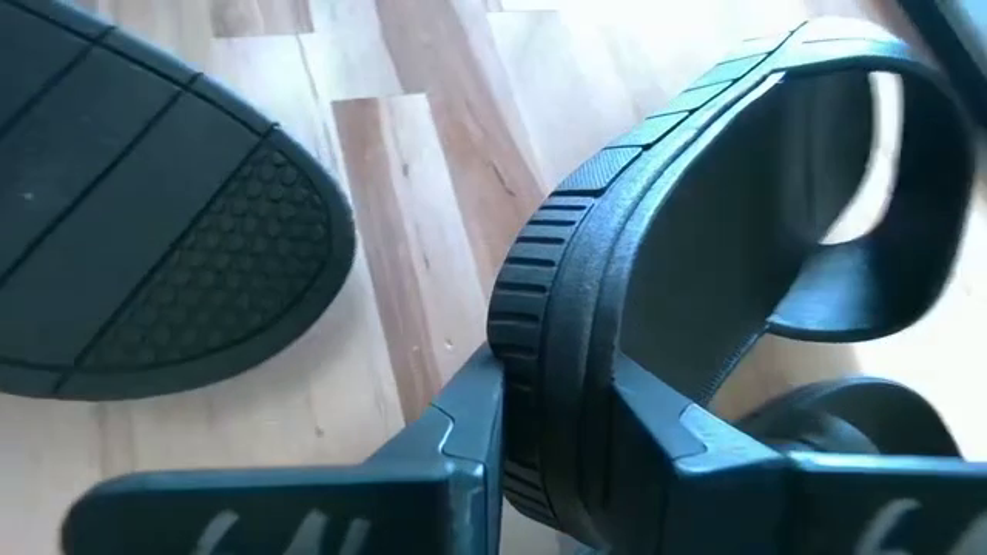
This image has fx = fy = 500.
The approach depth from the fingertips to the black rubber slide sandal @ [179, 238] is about 5 cm.
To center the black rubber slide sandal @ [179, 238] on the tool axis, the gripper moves 11 cm left and 2 cm up.
